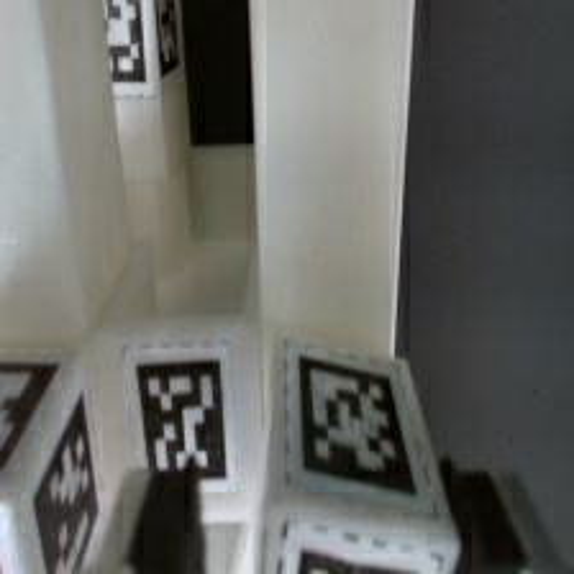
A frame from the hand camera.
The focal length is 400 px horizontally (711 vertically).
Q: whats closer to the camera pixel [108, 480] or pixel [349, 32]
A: Pixel [349, 32].
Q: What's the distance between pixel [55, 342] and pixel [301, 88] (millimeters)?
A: 64 millimeters.
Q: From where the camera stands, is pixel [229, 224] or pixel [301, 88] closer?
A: Pixel [301, 88].
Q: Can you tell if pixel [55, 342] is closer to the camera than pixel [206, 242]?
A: Yes.
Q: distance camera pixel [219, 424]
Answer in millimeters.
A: 100 millimeters.
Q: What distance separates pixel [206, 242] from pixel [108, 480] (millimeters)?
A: 93 millimeters.
